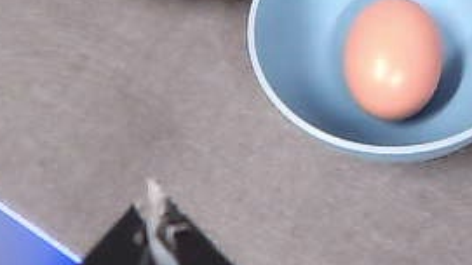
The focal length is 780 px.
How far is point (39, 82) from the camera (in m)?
0.434
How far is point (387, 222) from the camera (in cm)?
34.8
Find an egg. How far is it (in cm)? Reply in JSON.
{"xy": [394, 46], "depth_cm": 34.2}
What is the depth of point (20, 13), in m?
0.459
